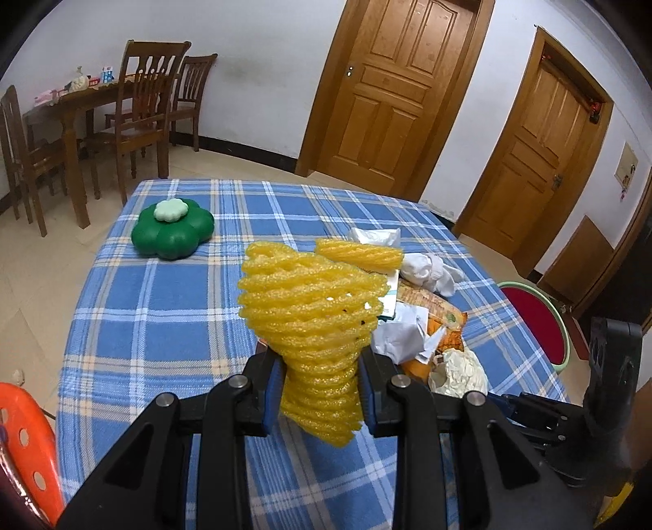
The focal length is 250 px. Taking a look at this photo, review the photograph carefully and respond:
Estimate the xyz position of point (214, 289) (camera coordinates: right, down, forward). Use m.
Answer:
(-0.097, 0.018, 0.210)

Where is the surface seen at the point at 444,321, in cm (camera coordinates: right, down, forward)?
(12.1, 5.1, 22.6)

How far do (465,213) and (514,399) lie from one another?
1898 millimetres

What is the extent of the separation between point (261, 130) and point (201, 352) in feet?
6.579

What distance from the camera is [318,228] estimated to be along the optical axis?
1.072ft

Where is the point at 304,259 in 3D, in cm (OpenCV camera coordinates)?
(-0.7, -0.4, 8.8)

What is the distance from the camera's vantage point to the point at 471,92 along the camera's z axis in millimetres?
1149

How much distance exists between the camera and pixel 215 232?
0.269 meters

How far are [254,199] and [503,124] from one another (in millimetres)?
1855

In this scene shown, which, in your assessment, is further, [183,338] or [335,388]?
[183,338]

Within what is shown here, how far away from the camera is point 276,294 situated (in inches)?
3.34

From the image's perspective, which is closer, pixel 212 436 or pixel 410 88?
pixel 212 436

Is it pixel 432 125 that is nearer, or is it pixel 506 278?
pixel 432 125

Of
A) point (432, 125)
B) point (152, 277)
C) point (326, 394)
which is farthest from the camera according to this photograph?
point (432, 125)

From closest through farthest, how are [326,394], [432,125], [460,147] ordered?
1. [326,394]
2. [460,147]
3. [432,125]

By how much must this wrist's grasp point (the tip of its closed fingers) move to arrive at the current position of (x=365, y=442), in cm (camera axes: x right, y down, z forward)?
(3.0, 8.7, 1.3)

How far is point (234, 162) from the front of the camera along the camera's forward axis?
5.994 ft

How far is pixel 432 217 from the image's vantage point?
1.592 ft

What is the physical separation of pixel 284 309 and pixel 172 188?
1.123ft

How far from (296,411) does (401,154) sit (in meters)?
2.038

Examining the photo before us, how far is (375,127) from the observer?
1.704 meters

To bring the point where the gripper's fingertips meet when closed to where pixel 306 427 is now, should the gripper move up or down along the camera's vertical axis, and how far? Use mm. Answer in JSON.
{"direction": "down", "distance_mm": 34}

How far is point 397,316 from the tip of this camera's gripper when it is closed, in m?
0.092

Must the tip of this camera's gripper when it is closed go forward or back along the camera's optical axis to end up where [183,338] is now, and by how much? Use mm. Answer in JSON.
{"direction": "forward", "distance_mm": 36}

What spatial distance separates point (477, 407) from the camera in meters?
0.056

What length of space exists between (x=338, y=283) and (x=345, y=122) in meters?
2.037

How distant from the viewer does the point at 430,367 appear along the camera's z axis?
0.166m
